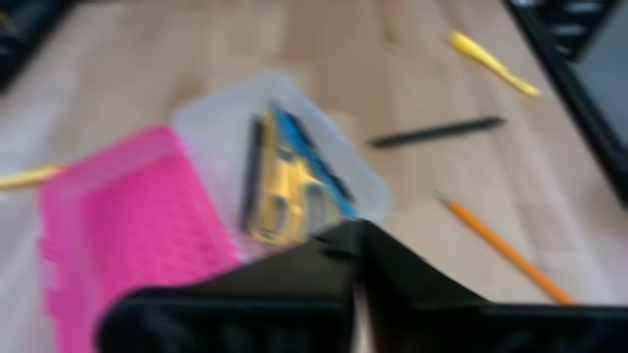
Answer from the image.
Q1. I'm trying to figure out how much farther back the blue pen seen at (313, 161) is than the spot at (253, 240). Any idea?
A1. 44 mm

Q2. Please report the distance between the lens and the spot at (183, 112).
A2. 331 mm

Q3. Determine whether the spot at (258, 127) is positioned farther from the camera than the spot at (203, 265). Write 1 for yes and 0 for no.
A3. 1

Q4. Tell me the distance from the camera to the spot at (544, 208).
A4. 282 mm

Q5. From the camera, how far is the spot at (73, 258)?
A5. 270 mm

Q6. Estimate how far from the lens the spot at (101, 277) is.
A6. 264 mm

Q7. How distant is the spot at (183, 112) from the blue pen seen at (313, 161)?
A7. 148 mm

